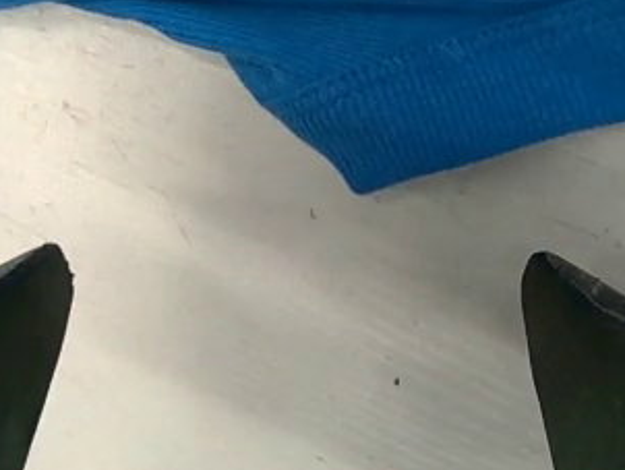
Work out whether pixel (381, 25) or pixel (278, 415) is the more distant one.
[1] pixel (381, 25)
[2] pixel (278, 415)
[2] pixel (278, 415)
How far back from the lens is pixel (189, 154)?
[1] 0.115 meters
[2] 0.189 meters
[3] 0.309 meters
[2] 0.189 meters
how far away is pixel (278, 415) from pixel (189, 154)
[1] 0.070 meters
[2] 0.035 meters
[1] 0.070 meters
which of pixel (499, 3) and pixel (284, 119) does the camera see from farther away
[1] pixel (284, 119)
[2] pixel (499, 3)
[1] pixel (284, 119)
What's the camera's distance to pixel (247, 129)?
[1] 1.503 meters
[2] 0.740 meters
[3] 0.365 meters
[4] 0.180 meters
[4] 0.180 meters
